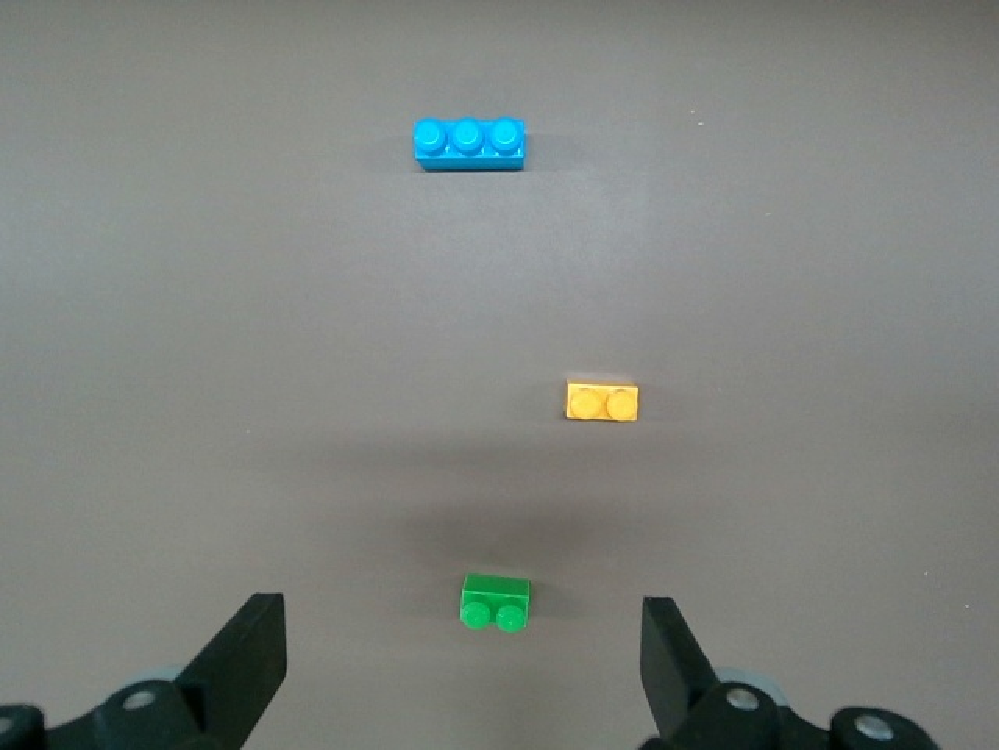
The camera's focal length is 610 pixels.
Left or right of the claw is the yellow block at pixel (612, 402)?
right
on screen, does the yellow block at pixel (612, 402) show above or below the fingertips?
above
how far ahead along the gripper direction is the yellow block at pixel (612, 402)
0.368 metres
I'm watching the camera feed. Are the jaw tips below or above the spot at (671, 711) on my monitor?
above
